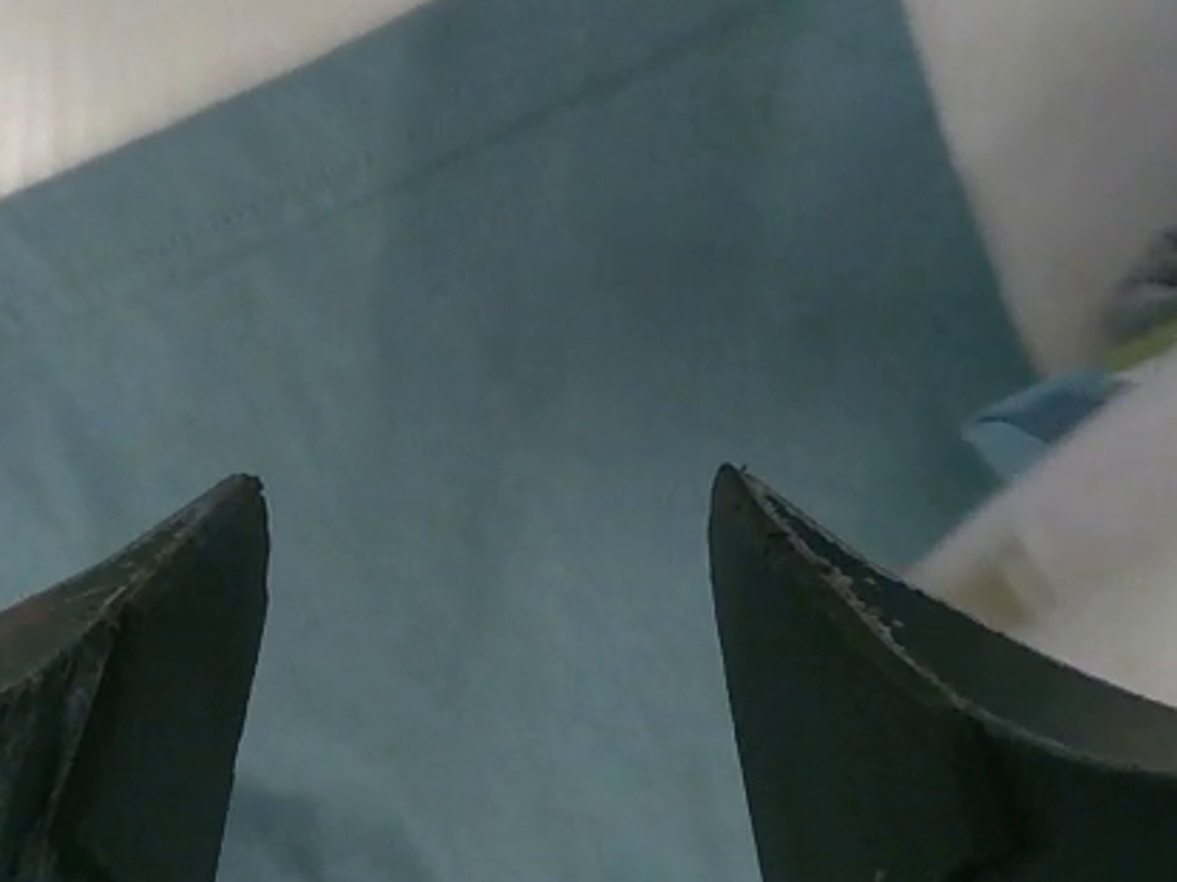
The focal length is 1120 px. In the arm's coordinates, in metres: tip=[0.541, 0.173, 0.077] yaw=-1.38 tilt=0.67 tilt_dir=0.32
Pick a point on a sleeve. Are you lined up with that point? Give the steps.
Sleeve: at (466, 310)
Going straight down, the gripper lands at: (519, 417)
Gap right in the image ≈ -0.009 m
Gap up in the image ≈ 0.018 m
Image right, in the arm's axes = (cos(yaw), sin(yaw)) = (cos(-1.38), sin(-1.38)) = (0.190, -0.982)
Image up, in the arm's axes = (-sin(yaw), cos(yaw)) = (0.982, 0.190)
Move = gap right × image right + gap up × image up = -0.009 × (0.190, -0.982) + 0.018 × (0.982, 0.190) = (0.016, 0.012) m
New position = tip + move = (0.541, 0.173) + (0.016, 0.012) = (0.557, 0.185) m
Distance to move = √(0.016² + 0.012²) = 0.02000 m
Lined up (within 0.02 m)? 0.02000 ≥ 0.02, so no
